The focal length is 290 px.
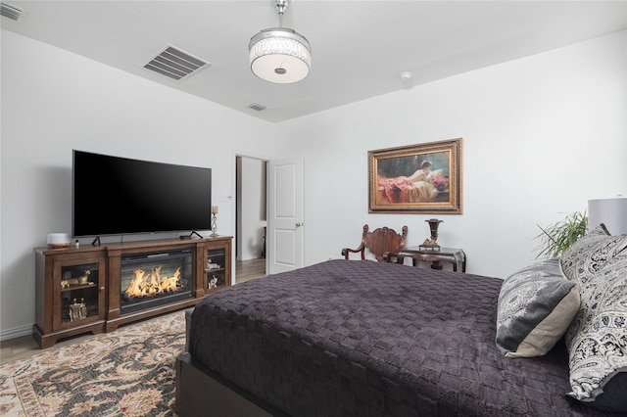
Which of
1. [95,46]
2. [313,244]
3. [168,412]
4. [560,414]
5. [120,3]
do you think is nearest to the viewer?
[560,414]

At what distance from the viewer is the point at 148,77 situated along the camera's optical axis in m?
3.52

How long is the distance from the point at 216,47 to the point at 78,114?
165 cm

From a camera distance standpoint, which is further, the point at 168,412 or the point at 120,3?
the point at 120,3

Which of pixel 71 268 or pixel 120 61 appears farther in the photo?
pixel 120 61

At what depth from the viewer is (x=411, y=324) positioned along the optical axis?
1142 mm

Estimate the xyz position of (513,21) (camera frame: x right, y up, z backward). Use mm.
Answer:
(1709, 1601, -2432)

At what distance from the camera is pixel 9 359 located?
226cm

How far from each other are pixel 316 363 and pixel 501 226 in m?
2.99

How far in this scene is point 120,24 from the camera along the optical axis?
8.25 ft

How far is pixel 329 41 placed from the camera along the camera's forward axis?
8.93 feet

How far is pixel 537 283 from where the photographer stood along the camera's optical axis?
982mm

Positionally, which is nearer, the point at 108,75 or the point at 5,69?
the point at 5,69

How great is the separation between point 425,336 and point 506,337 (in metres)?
0.25

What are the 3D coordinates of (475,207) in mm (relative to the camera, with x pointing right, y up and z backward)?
(1892, 17, -3326)

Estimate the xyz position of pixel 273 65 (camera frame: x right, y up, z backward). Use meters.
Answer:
(-0.29, 1.06, -2.10)

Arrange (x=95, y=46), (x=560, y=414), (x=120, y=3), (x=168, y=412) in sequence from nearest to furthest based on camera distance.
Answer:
(x=560, y=414), (x=168, y=412), (x=120, y=3), (x=95, y=46)

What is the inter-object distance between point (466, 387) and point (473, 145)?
126 inches

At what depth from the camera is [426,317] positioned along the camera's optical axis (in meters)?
1.22

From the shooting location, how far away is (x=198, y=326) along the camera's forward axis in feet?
4.99

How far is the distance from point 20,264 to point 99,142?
1.41 meters

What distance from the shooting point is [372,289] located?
5.48 feet

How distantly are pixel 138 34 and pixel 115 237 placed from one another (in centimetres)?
214
